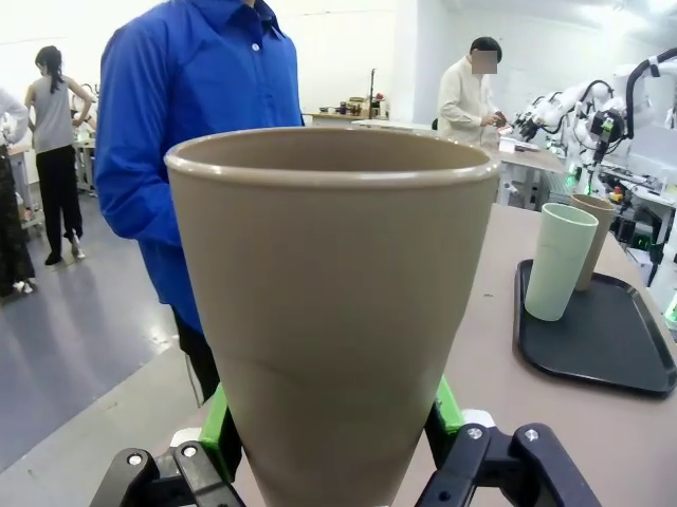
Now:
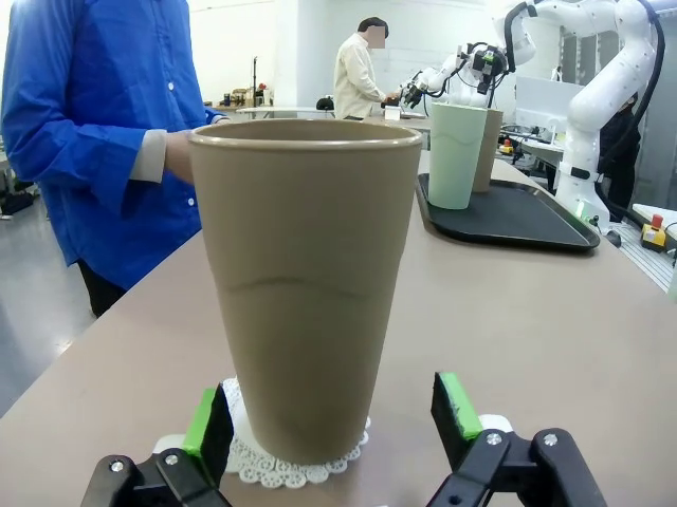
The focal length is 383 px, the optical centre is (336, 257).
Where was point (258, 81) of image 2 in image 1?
[375, 92]
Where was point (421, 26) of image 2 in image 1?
[540, 49]
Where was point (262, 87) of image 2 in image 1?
[379, 97]
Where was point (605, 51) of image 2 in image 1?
out of view
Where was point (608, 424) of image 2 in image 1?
out of view
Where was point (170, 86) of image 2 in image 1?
hidden
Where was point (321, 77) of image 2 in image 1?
[438, 93]
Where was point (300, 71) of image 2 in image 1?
[418, 87]
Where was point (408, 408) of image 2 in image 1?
out of view
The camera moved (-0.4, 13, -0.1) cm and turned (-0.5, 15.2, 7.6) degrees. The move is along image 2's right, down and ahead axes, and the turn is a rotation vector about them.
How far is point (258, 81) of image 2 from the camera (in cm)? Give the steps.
Match in image 1: (375, 92)
Lens distortion: too large to triangulate
Depth: about 436.8 cm
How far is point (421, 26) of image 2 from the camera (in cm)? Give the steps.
Match in image 1: (540, 49)
Lens distortion: too large to triangulate
Depth: about 442.1 cm
